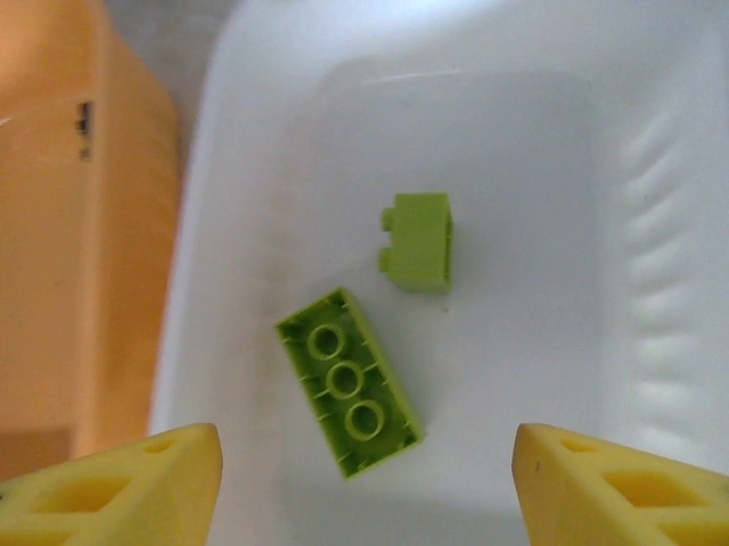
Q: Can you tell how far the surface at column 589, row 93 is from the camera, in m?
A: 0.183 metres
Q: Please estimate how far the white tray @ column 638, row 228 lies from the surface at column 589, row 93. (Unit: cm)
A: 6.1 centimetres
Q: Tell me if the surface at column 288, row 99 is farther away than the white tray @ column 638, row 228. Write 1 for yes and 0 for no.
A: 1
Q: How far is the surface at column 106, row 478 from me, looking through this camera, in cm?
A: 7.0 centimetres
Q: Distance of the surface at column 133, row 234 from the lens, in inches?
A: 6.9 inches
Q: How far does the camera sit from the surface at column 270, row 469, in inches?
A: 7.2 inches
